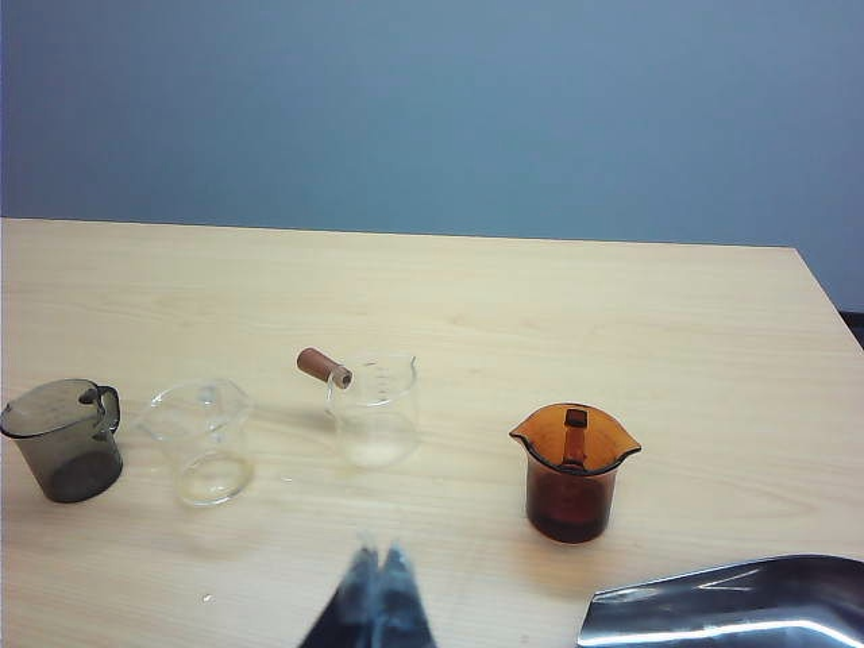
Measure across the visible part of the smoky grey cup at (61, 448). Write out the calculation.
Real size ≈ 8.0 cm
Edge pixels: (58, 381), (64, 502)
Apparent size = √((64 - 58)² + (502 - 381)²) = 121 px
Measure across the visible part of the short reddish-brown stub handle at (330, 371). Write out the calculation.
Real size ≈ 4.7 cm
Edge pixels: (297, 355), (352, 382)
Apparent size = √((352 - 297)² + (382 - 355)²) = 61 px
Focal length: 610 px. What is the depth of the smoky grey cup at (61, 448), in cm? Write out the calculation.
Depth = focal length × real size / apparent size = 610 × 8.0 / 121 = 40.3 cm
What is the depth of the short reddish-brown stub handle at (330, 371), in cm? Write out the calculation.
Depth = focal length × real size / apparent size = 610 × 4.7 / 61 = 47.0 cm
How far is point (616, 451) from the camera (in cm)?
34.8
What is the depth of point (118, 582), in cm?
35.1
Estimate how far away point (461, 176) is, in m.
0.892
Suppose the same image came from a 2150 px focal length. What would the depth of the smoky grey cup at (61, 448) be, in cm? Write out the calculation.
Depth = focal length × real size / apparent size = 2150 × 8.0 / 121 = 142.1 cm
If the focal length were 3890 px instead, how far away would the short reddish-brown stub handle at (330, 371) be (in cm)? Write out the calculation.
Depth = focal length × real size / apparent size = 3890 × 4.7 / 61 = 299.7 cm
